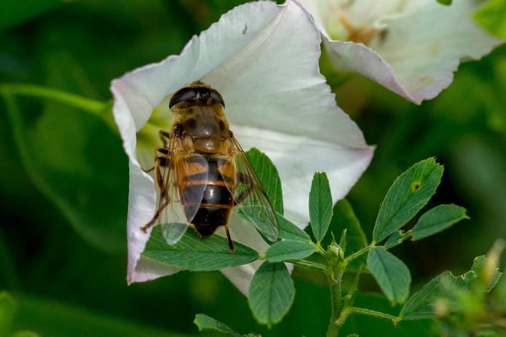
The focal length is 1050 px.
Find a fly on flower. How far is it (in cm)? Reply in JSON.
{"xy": [205, 171], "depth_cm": 8.6}
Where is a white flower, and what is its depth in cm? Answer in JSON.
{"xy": [254, 113], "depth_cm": 9.7}
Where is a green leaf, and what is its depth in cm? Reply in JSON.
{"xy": [75, 168], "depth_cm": 11.6}
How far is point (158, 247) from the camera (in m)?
0.084
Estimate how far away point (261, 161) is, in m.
0.091
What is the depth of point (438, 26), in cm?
10.1
